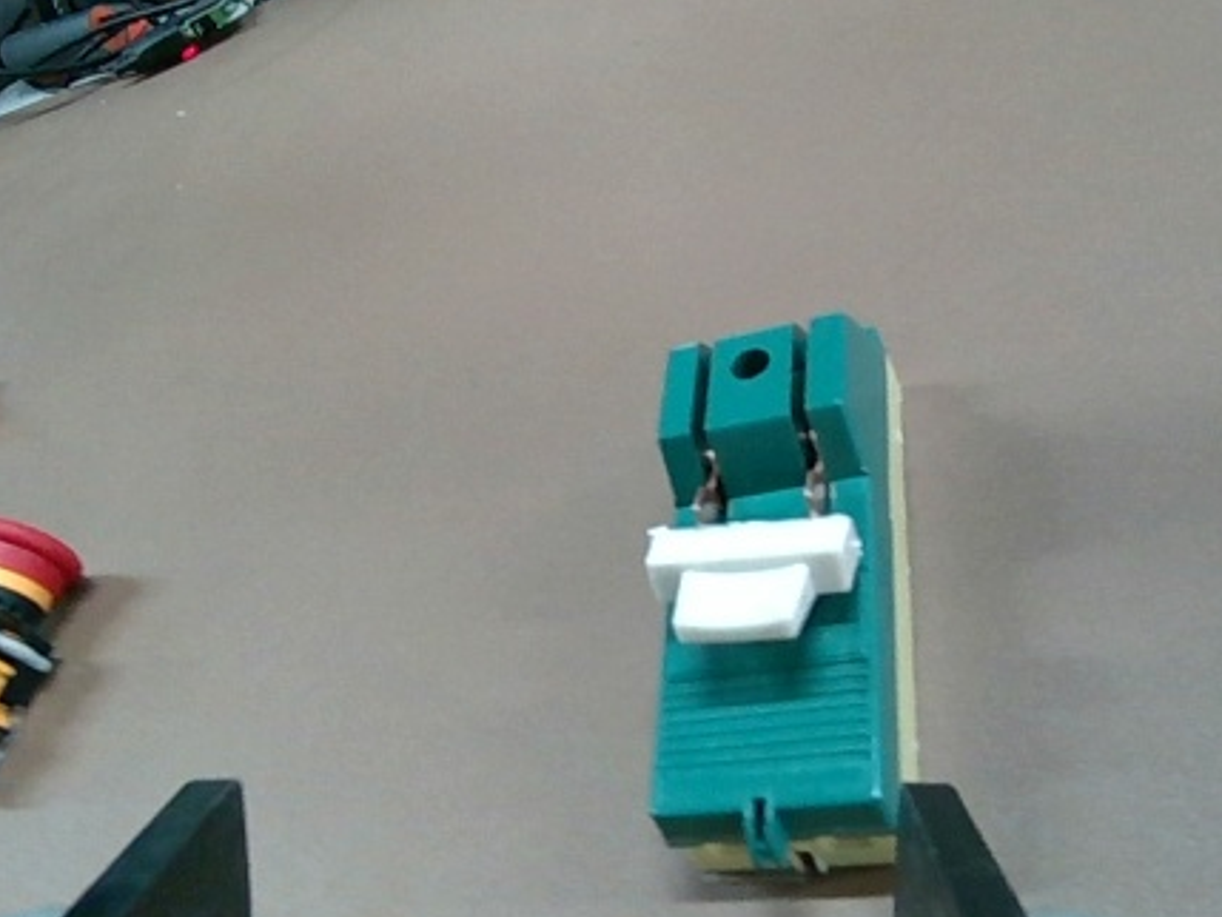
max dimension of the white slider at pixel [747, 579]: 4cm
camera depth of the white slider at pixel [747, 579]: 20cm
